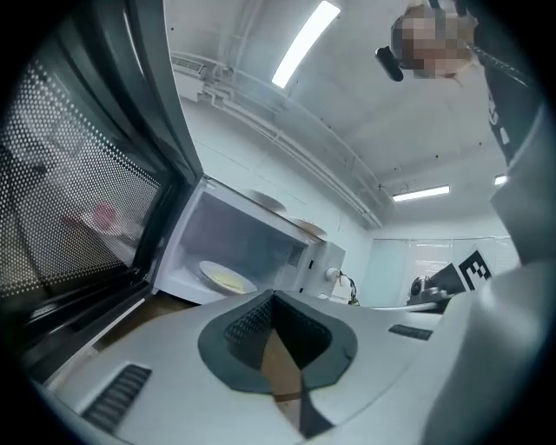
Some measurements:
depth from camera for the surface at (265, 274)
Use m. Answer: Roughly 0.432 m.
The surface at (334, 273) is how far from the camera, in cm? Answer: 31.2 cm.
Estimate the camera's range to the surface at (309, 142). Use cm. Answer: Its depth is about 256.2 cm.
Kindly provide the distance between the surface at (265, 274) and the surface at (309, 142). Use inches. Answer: Roughly 116.9 in in a straight line.
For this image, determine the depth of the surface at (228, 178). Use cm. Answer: 217.4 cm.
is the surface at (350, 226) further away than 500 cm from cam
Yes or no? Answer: No
